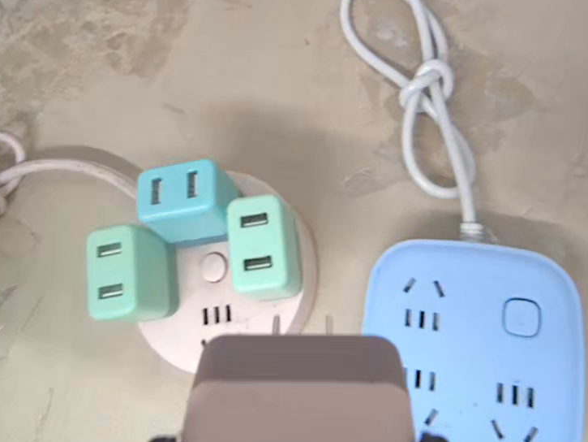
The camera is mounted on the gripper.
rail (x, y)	Rail not found
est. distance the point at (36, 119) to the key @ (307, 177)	Not in the image
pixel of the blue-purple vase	Not in view
